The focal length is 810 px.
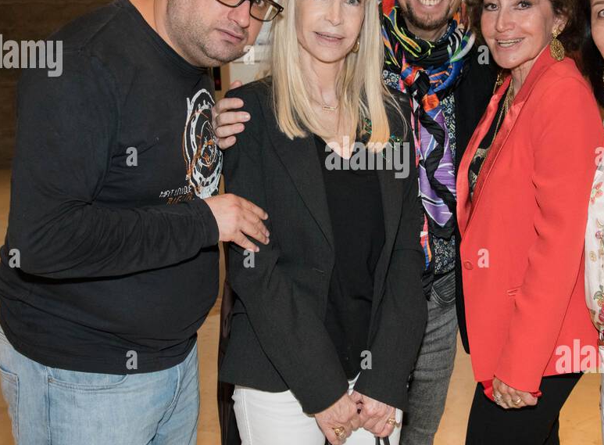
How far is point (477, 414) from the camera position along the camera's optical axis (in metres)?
2.44

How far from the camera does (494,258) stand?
7.39 ft

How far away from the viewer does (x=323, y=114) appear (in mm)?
2319

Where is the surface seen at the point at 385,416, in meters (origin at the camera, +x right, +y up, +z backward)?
(0.24, -0.54, -2.29)

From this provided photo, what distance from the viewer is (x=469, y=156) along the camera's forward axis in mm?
2484

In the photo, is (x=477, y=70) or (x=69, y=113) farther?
(x=477, y=70)

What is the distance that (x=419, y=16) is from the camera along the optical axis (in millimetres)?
2663

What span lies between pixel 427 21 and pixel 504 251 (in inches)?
34.0

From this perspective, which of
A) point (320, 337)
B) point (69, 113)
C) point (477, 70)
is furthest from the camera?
point (477, 70)

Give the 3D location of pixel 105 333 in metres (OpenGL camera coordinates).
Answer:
(-0.48, -0.27, -2.06)

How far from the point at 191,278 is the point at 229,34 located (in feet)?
2.10

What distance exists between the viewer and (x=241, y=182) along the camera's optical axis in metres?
2.23

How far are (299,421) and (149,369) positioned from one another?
438 mm

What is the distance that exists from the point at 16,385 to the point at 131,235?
544 millimetres

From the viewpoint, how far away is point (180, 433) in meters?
2.37

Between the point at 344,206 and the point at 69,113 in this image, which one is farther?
the point at 344,206

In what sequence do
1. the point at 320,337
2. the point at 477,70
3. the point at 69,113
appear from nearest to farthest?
1. the point at 69,113
2. the point at 320,337
3. the point at 477,70

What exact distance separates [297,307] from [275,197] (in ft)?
1.00

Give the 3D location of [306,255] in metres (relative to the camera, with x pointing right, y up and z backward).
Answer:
(0.01, -0.09, -2.23)

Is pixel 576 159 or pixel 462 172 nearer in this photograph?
pixel 576 159

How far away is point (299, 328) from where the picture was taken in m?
2.18

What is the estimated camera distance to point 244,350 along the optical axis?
2266 millimetres

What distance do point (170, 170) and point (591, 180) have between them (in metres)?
1.10
